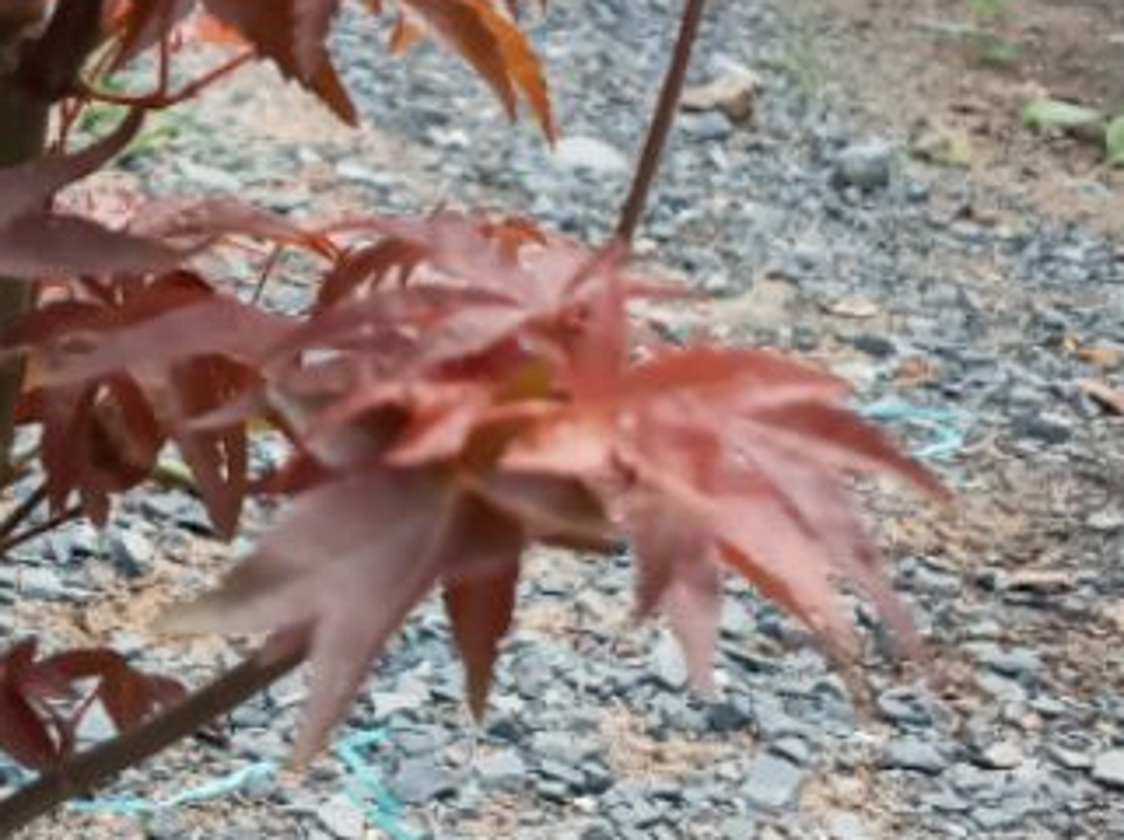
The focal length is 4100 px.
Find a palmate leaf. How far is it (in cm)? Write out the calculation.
Location: (533, 460)
Opposite edges: (295, 453), (926, 481)
Span in the image = √((926 - 295)² + (481 - 453)²) = 632 px
Physical span ≈ 8.5 cm
Distance from the camera = focal length · physical span / span in the image = 4100 · 8.5 / 632 = 55.1 cm
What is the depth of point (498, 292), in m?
0.57
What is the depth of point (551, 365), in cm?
55.9
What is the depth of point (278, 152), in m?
1.56
